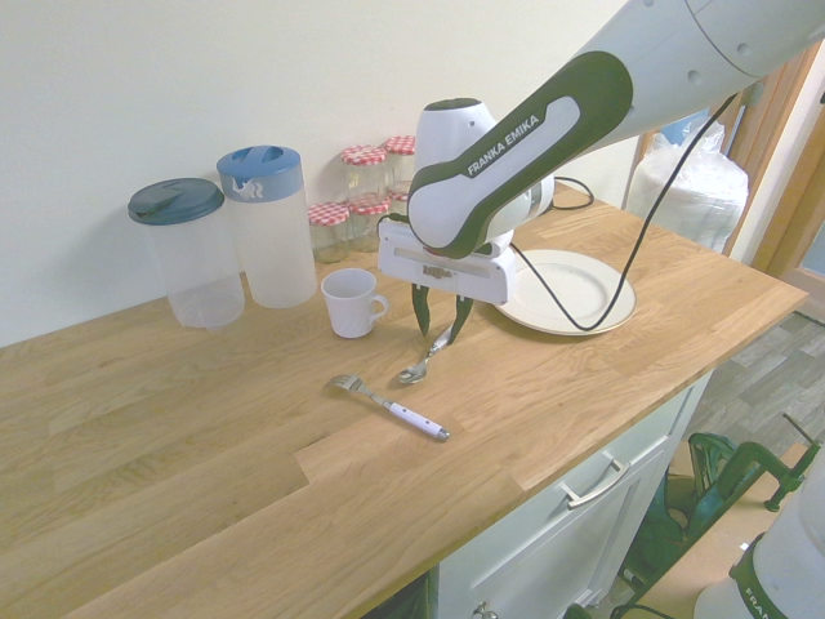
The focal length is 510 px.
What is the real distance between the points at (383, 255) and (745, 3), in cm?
49.6
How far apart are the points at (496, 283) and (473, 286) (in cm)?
3.6
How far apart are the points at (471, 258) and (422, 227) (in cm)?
15.7
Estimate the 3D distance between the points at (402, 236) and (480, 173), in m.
0.255
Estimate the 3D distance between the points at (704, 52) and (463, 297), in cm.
42.1
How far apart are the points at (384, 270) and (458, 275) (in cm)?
11.6
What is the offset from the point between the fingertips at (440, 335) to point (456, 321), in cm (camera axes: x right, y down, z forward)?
2.2, -2.3, -4.5
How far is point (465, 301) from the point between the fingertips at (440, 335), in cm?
9.6
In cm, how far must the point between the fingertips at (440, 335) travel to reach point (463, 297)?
9.9
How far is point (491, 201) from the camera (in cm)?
45.9
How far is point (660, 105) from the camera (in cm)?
37.4
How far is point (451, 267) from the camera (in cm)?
69.1
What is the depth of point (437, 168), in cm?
49.0
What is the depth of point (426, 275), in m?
0.714
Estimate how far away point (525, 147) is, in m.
0.419
